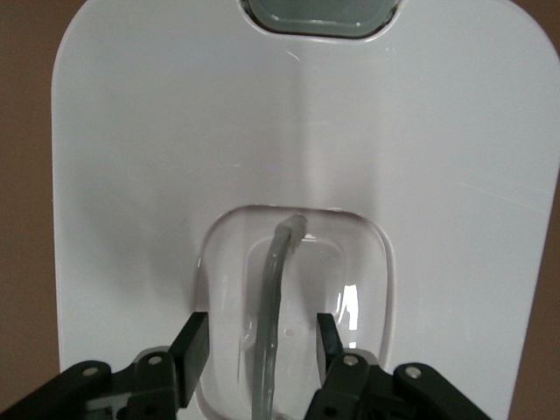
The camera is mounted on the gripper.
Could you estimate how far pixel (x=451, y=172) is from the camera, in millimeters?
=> It's 152 mm away.
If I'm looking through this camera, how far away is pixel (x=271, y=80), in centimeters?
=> That's 14.6 cm.
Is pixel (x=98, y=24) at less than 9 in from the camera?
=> Yes
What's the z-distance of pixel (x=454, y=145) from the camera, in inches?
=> Depth: 5.9 in.
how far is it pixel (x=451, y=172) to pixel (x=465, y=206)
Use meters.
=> Around 0.017 m.
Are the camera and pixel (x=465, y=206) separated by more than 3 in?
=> Yes
